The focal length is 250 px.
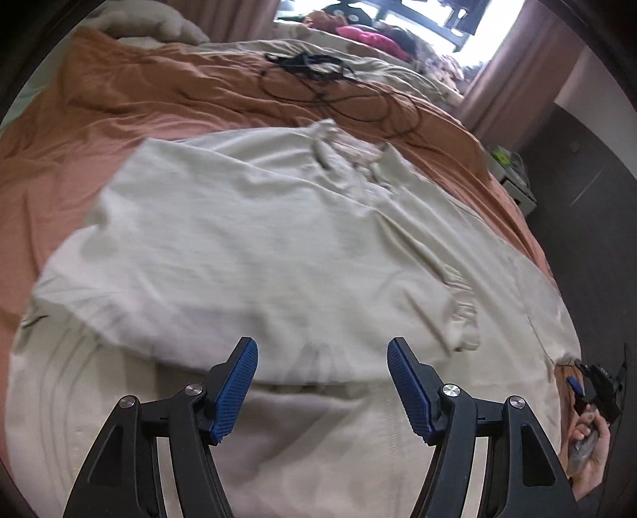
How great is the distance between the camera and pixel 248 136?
31.0cm

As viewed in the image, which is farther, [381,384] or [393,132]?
[393,132]

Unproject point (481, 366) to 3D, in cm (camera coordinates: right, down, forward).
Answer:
(18.9, 10.5, 22.8)

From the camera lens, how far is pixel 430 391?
76mm

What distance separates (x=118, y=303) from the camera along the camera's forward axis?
148 mm

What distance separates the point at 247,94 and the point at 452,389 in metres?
0.564

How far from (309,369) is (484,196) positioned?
59.8 cm

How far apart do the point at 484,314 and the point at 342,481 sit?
27.1 cm

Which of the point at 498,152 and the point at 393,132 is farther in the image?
the point at 498,152

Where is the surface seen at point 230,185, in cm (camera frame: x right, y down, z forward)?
(-10.4, -10.6, 25.9)

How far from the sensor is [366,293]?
0.235m

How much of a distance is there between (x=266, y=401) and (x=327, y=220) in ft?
0.645

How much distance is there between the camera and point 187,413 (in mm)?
60

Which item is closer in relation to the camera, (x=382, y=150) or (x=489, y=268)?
(x=489, y=268)

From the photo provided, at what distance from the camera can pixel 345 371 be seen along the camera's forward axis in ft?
0.604

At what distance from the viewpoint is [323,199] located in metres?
0.290

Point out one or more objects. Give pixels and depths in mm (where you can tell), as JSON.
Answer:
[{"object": "rust-brown fleece blanket", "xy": [120, 104]}, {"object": "large cream-white cotton garment", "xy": [279, 239], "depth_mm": 237}]

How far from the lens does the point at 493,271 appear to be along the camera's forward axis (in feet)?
1.099
